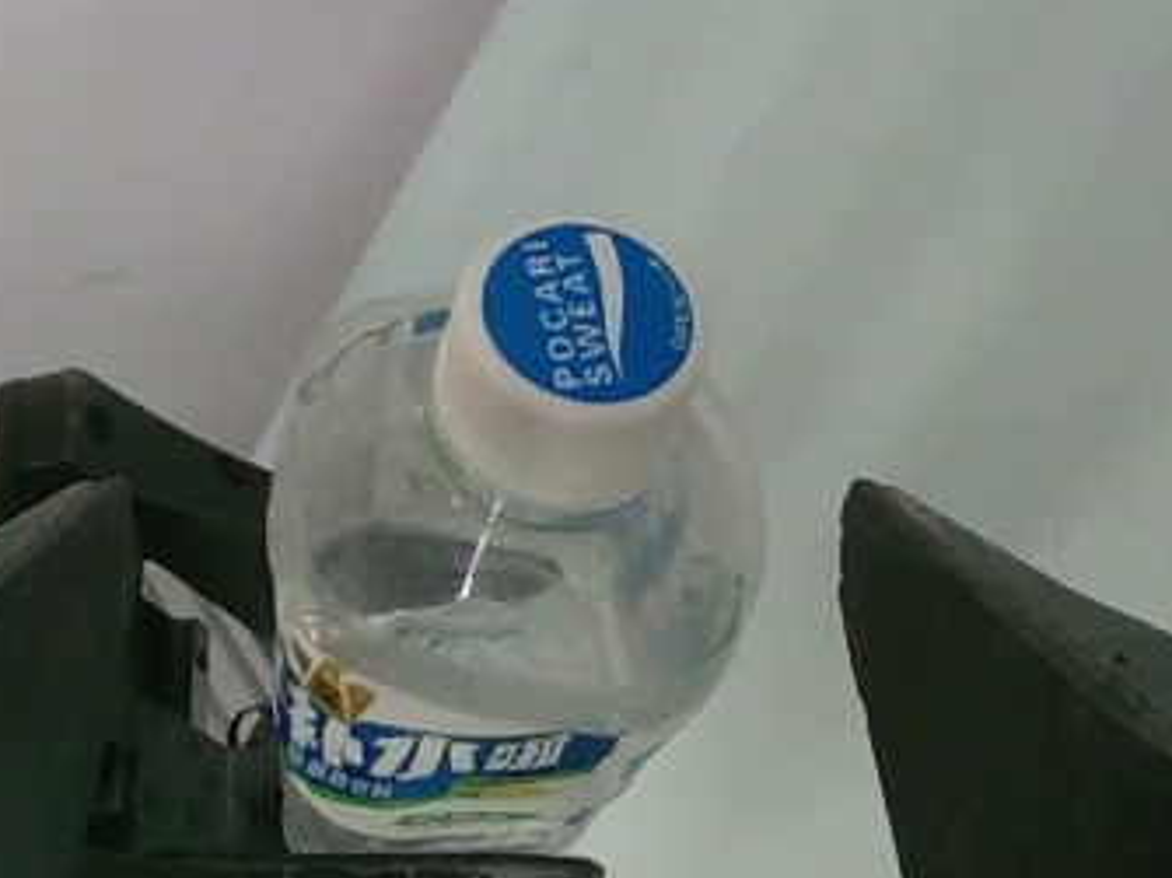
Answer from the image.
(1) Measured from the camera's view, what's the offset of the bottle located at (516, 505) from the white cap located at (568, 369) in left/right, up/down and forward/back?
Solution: 0.6 centimetres to the left, then 1.7 centimetres down, then 1.3 centimetres forward
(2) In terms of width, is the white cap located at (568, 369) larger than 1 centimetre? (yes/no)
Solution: yes
